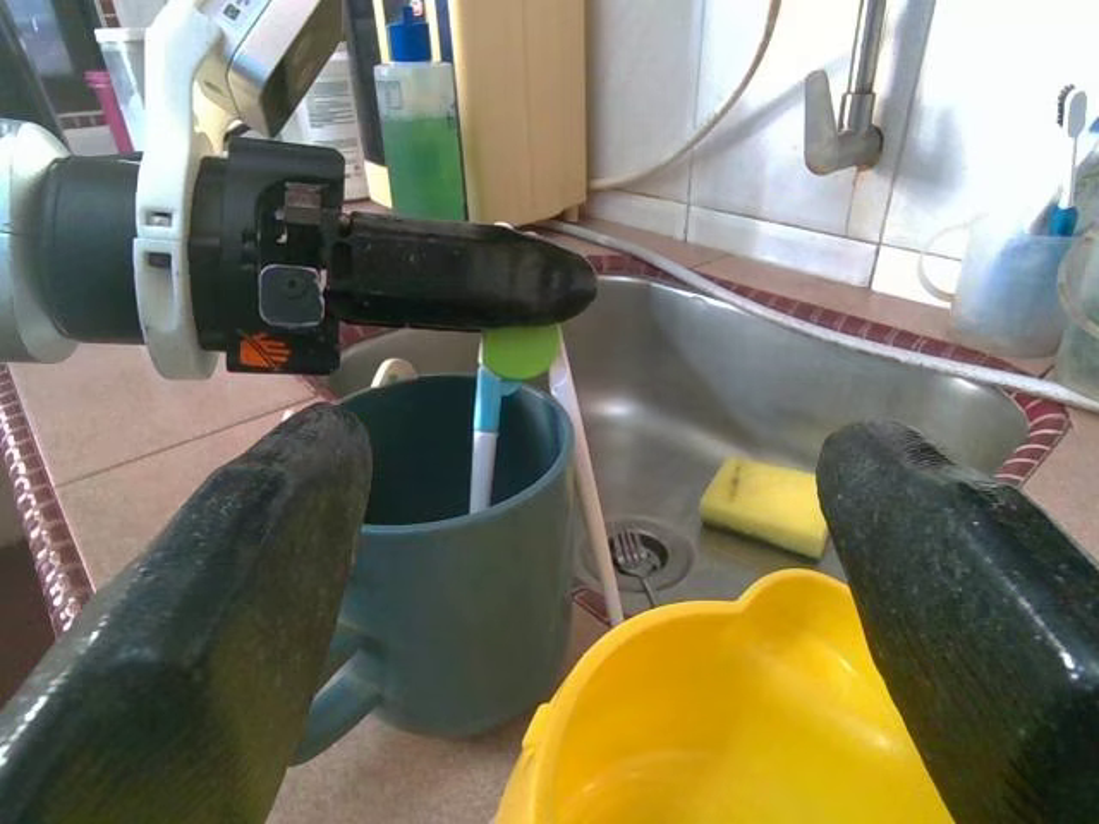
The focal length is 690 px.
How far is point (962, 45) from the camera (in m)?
0.46
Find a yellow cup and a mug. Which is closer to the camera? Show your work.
Yellow cup: at (746, 711), depth ≈ 15.6 cm
Mug: at (455, 613), depth ≈ 17.7 cm
Depths: 15.6 < 17.7
Closer: yellow cup
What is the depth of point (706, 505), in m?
0.55
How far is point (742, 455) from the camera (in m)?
0.60
